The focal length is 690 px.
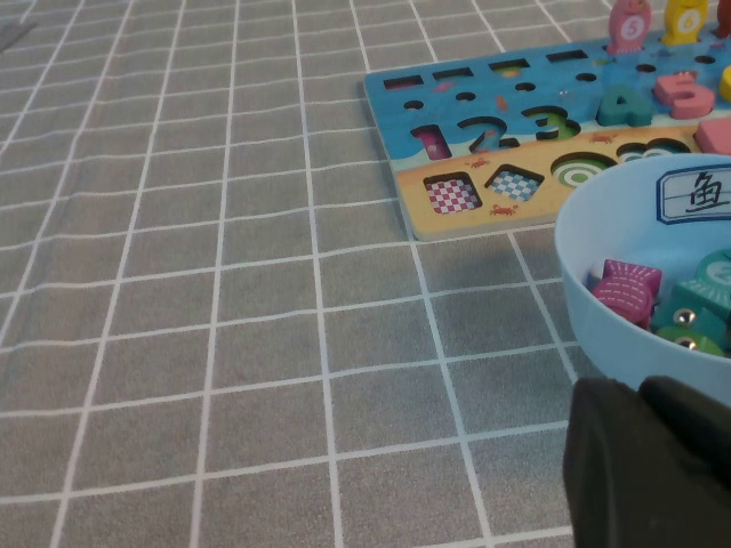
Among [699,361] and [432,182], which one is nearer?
[699,361]

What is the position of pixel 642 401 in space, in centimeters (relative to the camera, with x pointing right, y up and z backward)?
(4.0, -1.8, -10.2)

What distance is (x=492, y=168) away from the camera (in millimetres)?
381

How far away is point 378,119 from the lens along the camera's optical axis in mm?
432

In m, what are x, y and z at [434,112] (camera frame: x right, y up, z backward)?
(0.042, 0.105, -0.432)

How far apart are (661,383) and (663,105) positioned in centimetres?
34.6

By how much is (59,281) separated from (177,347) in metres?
0.088

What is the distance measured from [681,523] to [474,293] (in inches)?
9.77

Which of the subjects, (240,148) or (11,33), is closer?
(240,148)

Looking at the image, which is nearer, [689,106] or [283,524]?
[283,524]

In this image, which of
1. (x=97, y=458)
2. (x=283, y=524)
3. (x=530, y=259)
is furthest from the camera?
(x=530, y=259)

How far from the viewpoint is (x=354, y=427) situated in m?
0.266

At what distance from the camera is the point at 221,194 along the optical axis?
396 millimetres

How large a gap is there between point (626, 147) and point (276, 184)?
0.195 m

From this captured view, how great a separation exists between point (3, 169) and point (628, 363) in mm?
389

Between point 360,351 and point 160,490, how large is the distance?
0.095 m

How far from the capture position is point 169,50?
0.559 m

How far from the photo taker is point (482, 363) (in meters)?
0.283

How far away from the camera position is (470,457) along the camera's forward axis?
0.825 ft

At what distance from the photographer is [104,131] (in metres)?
0.466

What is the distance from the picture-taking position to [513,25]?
528 millimetres

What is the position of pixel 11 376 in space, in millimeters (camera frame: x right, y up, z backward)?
(-154, -41, -304)

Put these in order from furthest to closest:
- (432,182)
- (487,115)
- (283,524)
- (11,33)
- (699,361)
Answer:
1. (11,33)
2. (487,115)
3. (432,182)
4. (283,524)
5. (699,361)
